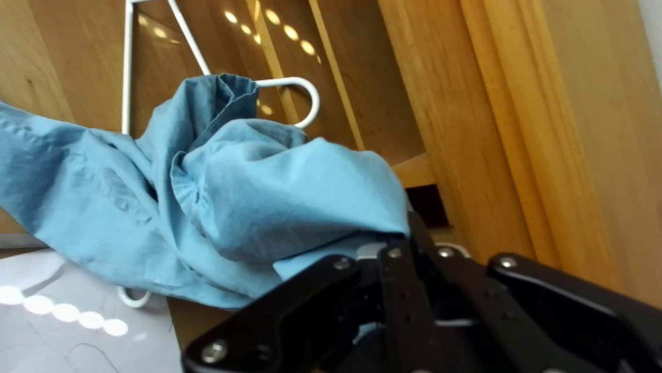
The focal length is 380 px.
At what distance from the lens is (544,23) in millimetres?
187

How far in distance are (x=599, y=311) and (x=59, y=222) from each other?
42.0 cm

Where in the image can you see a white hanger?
[127, 68]

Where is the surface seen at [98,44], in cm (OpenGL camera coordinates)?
(-27.8, 17.0, -44.8)

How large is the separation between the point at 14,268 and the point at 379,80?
0.404 m

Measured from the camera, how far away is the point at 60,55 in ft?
1.384

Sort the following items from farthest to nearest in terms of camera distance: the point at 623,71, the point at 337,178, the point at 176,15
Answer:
the point at 176,15 > the point at 623,71 > the point at 337,178

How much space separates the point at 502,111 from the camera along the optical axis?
0.212 m

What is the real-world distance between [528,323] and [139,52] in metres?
0.525

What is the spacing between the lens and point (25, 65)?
401 millimetres

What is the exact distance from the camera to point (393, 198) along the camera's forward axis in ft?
0.499

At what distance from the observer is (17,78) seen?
1.298ft

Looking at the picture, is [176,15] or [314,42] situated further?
[176,15]

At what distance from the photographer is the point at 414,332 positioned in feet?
0.274

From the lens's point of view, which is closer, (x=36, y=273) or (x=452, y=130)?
(x=452, y=130)

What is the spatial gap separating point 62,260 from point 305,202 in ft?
1.234

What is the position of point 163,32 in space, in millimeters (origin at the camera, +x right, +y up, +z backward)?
(-224, 205, -499)

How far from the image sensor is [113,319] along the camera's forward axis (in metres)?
0.419
